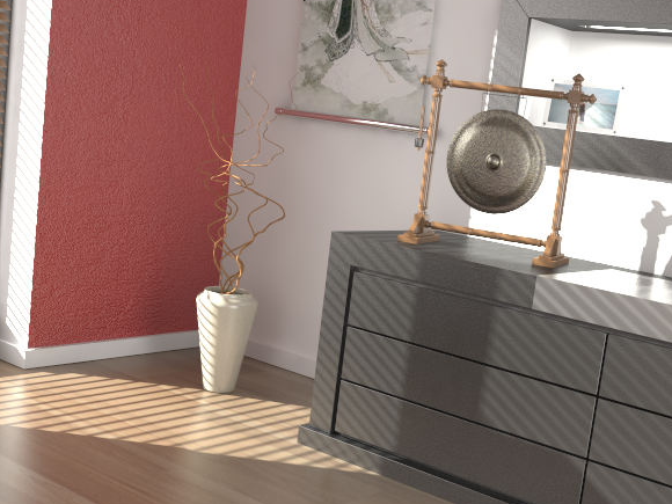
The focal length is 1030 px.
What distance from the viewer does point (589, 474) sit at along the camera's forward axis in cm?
232

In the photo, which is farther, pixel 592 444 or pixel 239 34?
pixel 239 34

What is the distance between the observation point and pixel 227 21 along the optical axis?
3.74m

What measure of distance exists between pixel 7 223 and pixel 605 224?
6.21ft

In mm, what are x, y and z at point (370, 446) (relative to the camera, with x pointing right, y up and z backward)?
(93, -527, -2767)

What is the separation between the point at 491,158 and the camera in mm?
2705

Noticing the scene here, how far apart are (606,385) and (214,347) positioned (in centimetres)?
138

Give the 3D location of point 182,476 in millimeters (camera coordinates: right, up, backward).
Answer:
(-376, -553, -2540)

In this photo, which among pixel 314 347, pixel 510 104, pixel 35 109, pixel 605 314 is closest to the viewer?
pixel 605 314

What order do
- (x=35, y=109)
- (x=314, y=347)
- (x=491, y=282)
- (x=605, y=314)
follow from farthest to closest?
(x=314, y=347) → (x=35, y=109) → (x=491, y=282) → (x=605, y=314)

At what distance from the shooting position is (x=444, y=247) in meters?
2.76

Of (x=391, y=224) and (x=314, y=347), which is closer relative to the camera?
(x=391, y=224)

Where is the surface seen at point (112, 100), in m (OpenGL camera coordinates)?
(-0.72, 0.49, -3.43)

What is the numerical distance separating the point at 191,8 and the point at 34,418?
1.53 meters

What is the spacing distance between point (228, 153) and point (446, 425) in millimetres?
1652

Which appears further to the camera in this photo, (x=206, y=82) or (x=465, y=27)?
(x=206, y=82)

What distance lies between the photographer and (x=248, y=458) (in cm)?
272

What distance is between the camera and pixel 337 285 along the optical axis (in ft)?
9.21

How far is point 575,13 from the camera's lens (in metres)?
2.91

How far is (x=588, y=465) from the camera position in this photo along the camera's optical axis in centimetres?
232

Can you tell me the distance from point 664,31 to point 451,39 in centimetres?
66

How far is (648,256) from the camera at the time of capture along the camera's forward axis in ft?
9.20

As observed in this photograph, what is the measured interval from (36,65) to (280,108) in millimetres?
832
